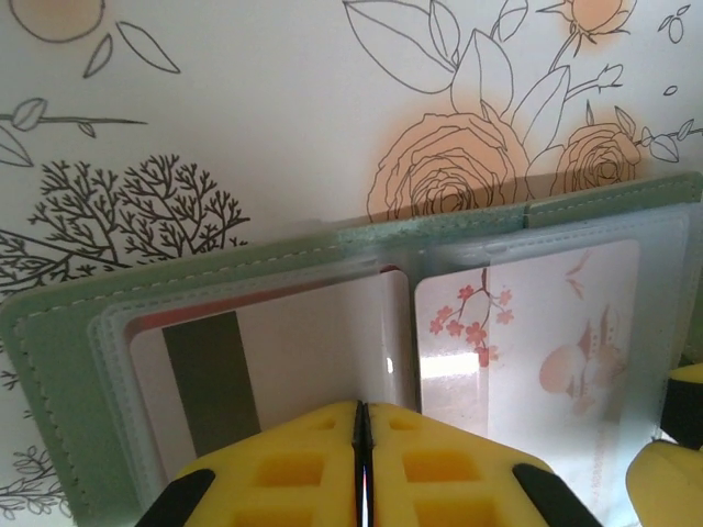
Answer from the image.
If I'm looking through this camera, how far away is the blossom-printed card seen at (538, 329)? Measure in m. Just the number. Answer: 0.094
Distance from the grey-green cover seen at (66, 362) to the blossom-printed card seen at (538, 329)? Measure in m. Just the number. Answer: 0.093
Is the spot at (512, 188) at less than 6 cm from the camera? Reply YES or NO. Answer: NO
